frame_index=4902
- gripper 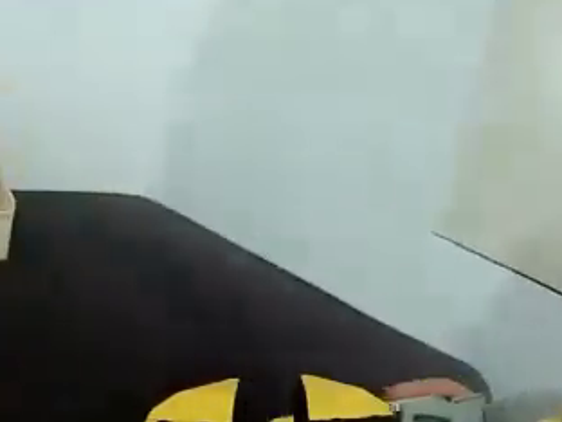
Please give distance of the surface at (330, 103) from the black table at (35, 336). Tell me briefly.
Somewhere around 0.507m.
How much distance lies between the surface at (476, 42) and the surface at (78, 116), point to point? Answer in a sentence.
It comes to 0.622m.
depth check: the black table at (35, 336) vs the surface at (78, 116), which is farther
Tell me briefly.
Looks like the surface at (78, 116).
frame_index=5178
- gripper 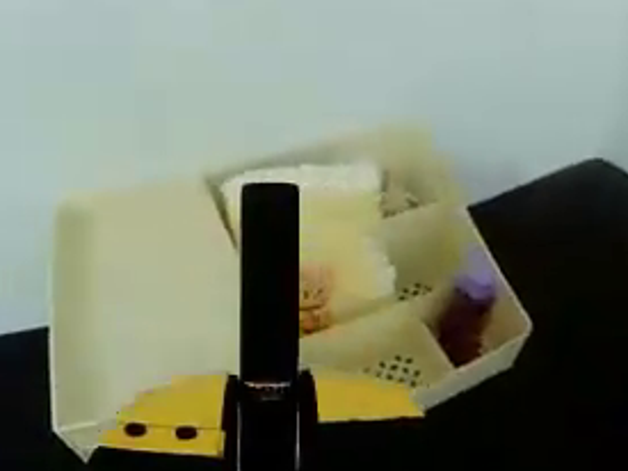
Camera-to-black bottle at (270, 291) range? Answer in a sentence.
The depth is 0.118m.
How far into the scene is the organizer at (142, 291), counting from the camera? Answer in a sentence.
It's 0.312m away.
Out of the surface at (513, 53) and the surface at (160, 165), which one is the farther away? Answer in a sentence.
The surface at (513, 53) is the more distant one.
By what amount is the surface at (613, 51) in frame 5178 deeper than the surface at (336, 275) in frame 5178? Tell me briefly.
by 0.149m
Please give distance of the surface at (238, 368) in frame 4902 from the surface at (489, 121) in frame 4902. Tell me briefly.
0.447m
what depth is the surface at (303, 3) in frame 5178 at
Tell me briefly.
Approximately 0.343m.
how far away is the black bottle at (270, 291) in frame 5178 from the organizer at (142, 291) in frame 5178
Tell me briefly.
Close to 0.221m.
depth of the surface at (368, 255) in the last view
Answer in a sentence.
I'd estimate 0.406m.
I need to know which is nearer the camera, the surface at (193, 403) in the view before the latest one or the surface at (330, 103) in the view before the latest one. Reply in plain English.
The surface at (193, 403) in the view before the latest one, by the look of it.
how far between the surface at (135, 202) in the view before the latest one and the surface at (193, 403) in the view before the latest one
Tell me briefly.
About 0.630m.
